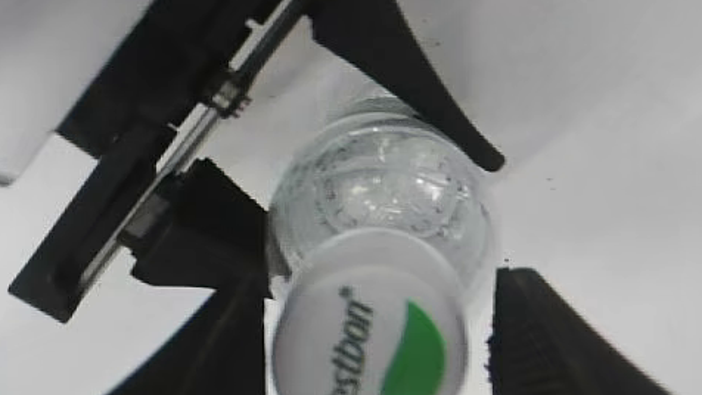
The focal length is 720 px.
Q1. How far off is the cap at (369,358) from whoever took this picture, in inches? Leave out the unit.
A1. 4.2

